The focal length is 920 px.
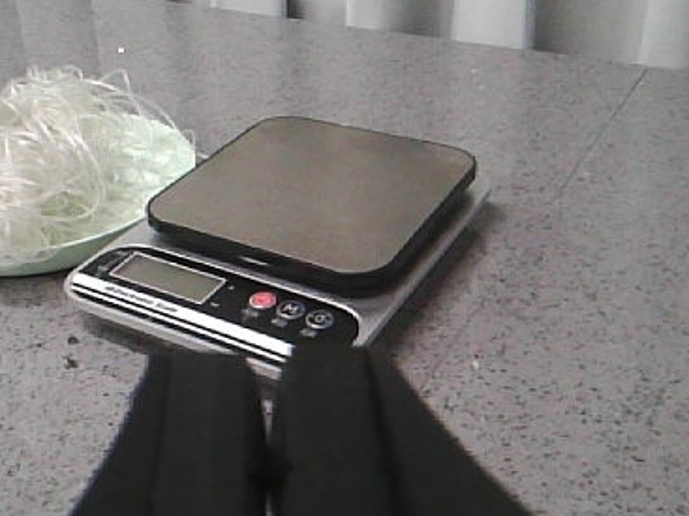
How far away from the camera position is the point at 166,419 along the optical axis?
0.095 m

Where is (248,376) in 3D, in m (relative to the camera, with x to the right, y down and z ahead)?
(-0.011, 0.013, 0.105)

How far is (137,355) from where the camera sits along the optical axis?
0.417 m

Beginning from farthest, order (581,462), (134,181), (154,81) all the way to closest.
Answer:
(154,81) > (134,181) > (581,462)

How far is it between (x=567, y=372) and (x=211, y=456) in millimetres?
343

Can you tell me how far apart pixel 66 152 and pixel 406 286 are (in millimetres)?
194

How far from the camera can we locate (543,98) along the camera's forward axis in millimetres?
678

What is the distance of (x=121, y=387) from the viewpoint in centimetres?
39.9

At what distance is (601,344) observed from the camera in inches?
16.94

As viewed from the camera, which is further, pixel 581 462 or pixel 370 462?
pixel 581 462

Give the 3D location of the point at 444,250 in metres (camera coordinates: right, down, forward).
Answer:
(0.048, -0.004, 0.460)

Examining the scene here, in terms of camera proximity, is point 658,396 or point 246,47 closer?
point 658,396

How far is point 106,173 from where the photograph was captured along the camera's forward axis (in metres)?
0.494

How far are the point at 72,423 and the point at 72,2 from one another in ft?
2.117

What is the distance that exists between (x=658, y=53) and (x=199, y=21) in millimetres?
399

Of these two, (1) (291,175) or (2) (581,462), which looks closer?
(2) (581,462)

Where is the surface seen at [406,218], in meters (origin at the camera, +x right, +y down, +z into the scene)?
(0.030, -0.019, 0.453)

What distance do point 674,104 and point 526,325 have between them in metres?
0.302

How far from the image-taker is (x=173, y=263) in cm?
44.2

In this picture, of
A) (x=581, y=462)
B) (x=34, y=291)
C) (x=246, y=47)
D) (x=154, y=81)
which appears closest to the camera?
(x=581, y=462)

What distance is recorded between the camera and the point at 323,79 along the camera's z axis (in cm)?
71.6

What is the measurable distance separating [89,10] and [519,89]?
1.466ft

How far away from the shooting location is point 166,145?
57.6cm
